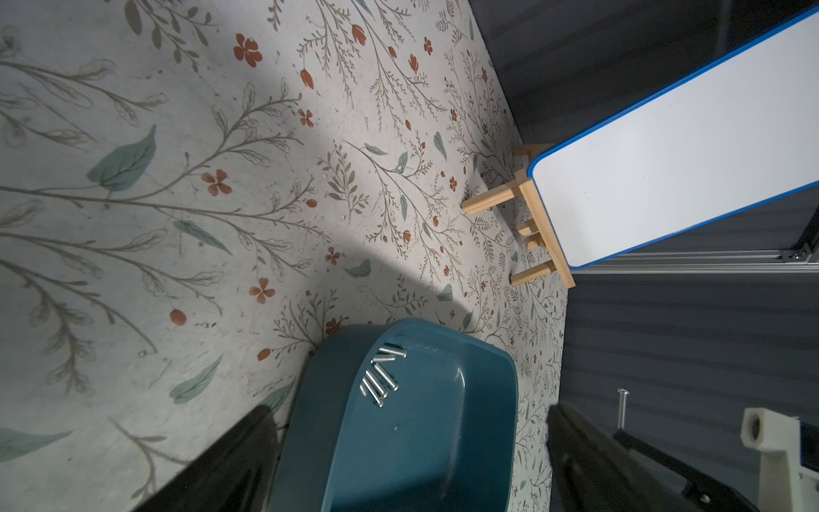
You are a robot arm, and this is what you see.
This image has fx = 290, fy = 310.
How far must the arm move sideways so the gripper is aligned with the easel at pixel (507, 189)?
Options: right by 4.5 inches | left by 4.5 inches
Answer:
right by 4.5 inches
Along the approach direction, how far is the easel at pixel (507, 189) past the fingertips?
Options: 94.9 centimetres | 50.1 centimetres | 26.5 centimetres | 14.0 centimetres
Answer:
26.5 centimetres
